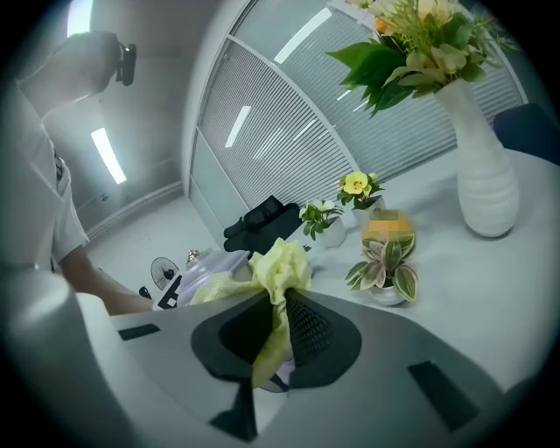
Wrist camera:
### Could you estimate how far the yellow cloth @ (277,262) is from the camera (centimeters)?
10.4 centimeters

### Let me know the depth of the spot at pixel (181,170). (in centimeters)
245.8 centimeters

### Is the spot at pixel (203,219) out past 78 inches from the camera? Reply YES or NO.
YES

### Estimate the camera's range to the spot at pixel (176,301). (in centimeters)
12.2 centimeters

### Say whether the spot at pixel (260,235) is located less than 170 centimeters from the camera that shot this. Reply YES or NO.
YES

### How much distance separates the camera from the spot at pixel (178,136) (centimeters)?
183.8 centimeters

